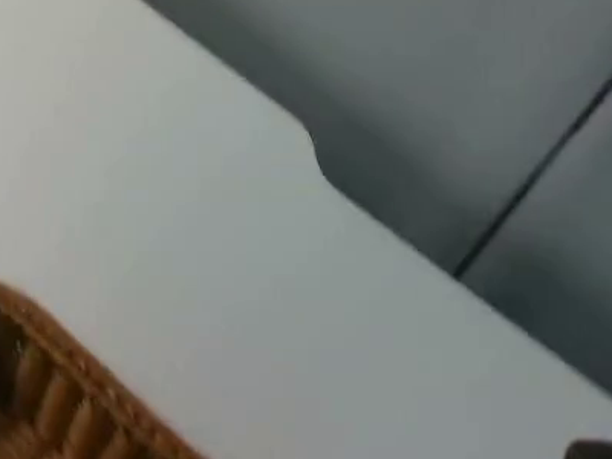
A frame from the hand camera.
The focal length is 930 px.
| measured depth of the spot at pixel (413, 455) | 541 mm |
| Euclidean distance the spot at pixel (170, 129) to the spot at pixel (462, 302) | 227 mm |
| range to the spot at pixel (444, 354) | 586 mm |
| the spot at pixel (401, 121)–the spot at pixel (413, 455) distance | 232 mm |
| the spot at pixel (325, 106) depth (from camera) | 695 mm |
| camera range to the spot at pixel (401, 121) | 648 mm |
